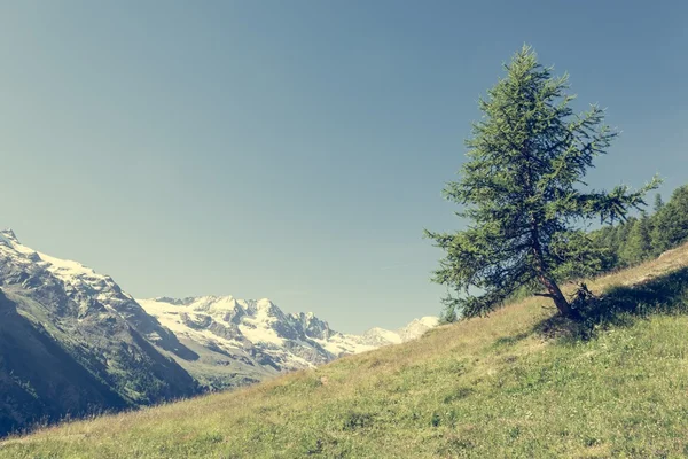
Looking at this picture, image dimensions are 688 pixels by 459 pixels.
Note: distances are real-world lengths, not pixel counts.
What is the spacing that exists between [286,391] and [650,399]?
57.9 feet

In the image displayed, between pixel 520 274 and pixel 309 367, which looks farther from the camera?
pixel 309 367

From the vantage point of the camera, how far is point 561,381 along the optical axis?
564 inches

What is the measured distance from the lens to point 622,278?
24.9m

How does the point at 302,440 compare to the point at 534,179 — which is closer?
the point at 302,440

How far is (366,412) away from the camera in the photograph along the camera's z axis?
16.1 m

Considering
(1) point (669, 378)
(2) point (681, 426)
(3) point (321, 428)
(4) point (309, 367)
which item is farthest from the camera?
(4) point (309, 367)

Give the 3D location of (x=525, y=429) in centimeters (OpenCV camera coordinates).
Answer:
(509, 560, 1142)

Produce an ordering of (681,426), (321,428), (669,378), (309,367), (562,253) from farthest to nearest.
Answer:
(309,367) > (562,253) > (321,428) > (669,378) > (681,426)

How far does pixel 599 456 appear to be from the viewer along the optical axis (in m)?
9.25

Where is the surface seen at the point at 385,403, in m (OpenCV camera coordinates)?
(1.75, 7.25, 17.03)

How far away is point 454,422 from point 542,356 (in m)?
5.54

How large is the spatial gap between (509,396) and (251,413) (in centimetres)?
1094

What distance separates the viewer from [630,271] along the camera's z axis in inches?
1064

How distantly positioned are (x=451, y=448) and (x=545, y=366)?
643cm

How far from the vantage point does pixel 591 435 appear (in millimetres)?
10234

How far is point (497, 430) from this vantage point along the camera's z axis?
11.9 metres

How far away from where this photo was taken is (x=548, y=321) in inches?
809

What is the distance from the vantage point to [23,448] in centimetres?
1496

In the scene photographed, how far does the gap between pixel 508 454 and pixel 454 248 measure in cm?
1004

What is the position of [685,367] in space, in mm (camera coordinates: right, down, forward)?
(10407, 4215, 12445)

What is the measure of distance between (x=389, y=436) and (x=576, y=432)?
578 centimetres
